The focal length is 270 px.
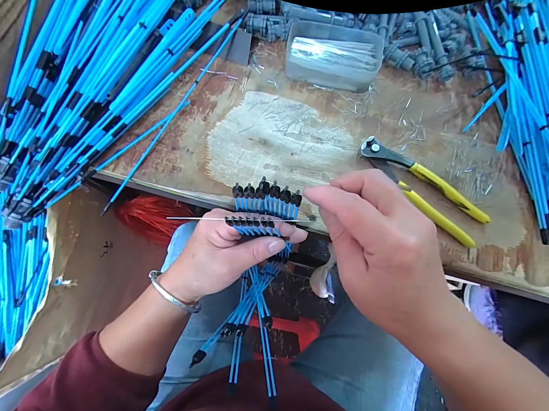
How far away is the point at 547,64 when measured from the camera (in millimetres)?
316

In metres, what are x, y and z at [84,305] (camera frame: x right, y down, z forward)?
(-0.322, 0.169, 0.452)

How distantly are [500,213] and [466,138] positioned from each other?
0.333 feet

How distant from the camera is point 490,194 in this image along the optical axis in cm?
32.5

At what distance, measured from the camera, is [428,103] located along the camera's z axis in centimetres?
35.7

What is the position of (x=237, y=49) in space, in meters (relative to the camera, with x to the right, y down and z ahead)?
(-0.050, -0.208, 0.356)

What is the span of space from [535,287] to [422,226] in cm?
25.4

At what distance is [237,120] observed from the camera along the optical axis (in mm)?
338

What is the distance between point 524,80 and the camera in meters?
0.33

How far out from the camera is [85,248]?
17.68 inches

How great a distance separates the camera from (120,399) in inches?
9.31

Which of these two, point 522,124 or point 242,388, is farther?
point 522,124

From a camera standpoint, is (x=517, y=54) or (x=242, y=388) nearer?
(x=242, y=388)

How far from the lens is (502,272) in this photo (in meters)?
0.30

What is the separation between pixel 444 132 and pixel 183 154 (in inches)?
13.06

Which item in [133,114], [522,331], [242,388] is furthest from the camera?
[522,331]

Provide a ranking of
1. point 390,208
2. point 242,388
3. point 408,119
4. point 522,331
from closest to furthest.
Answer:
point 390,208 → point 242,388 → point 408,119 → point 522,331

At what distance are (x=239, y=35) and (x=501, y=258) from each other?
1.363ft

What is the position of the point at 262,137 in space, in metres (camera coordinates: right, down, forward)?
(-0.015, -0.085, 0.332)

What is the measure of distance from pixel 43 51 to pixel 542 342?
1.05m

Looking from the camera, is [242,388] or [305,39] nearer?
[242,388]

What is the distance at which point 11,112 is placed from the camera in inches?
10.90

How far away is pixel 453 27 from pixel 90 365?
584 millimetres
